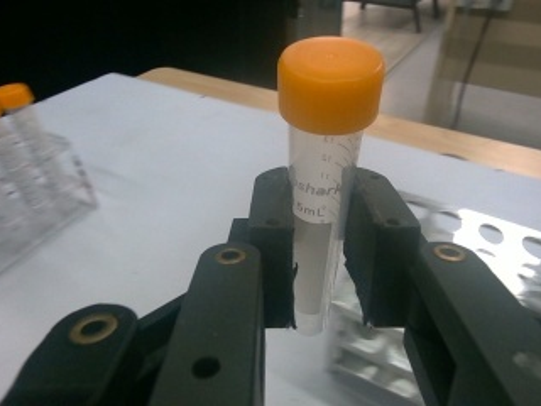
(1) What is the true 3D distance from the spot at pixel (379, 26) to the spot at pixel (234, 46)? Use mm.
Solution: 2258
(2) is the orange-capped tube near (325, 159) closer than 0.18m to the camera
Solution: yes
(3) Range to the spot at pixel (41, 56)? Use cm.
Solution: 98.6
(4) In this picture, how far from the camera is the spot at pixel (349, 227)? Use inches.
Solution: 3.7
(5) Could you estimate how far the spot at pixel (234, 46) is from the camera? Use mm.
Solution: 1450
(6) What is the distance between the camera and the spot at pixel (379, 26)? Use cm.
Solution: 317.8
